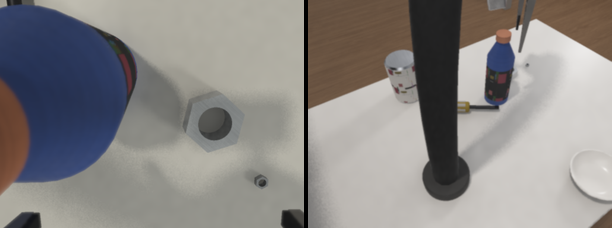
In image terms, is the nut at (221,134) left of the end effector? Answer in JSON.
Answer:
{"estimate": false}
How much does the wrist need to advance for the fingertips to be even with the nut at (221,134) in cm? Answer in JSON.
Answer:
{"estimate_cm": 12.5}
